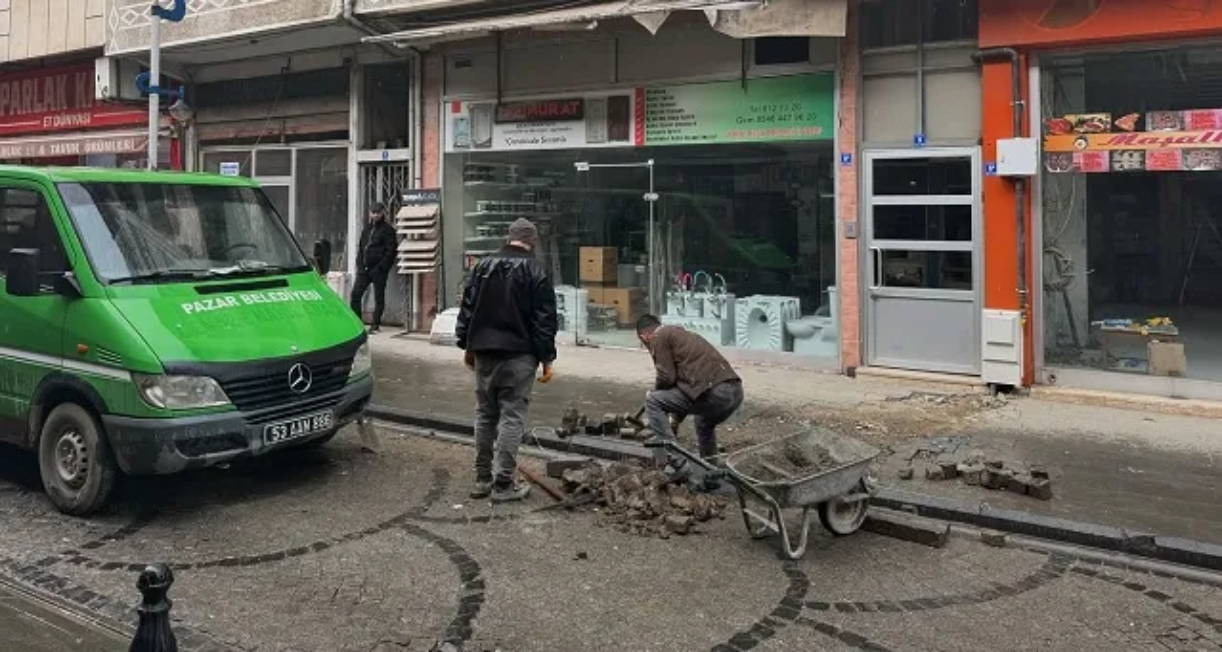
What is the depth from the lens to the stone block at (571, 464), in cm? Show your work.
Edge pixels: (545, 463), (591, 462)
Real span parallel to the image plane ≈ 31.7 cm
Span in the image = √((591 − 545)² + (463 − 462)²) = 46 px
Focal length ≈ 980 px
Depth = focal length × real span ÷ span in the image = 980 × 31.7 ÷ 46 = 675.3 cm
